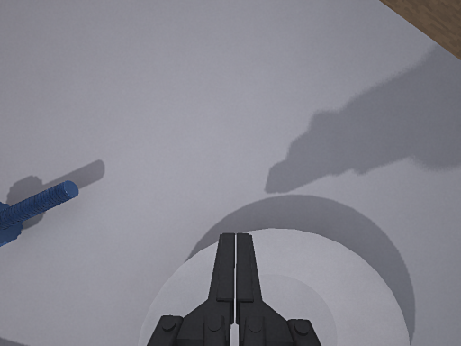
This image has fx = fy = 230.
> How should I move, left or right, to get my gripper in line with pixel column 385, row 229?
right
> How should I move, left or right, to get my gripper in line with pixel column 68, row 169?
left
> How should I move, left or right, to get my gripper in line with the bolt?
left
> How should I move, left or right, to get my gripper in line with pixel column 343, row 28?
right
> I want to know how far pixel column 343, row 28 is from the camera.
approximately 0.16m
> In the wrist-mounted camera's picture, how far above or below the tool's aim does pixel column 68, row 169 appear?
up by 0.02m
> Tell me whether the jaws would still fall short of the bolt once pushed 0.045m along their axis. Yes or no?
no
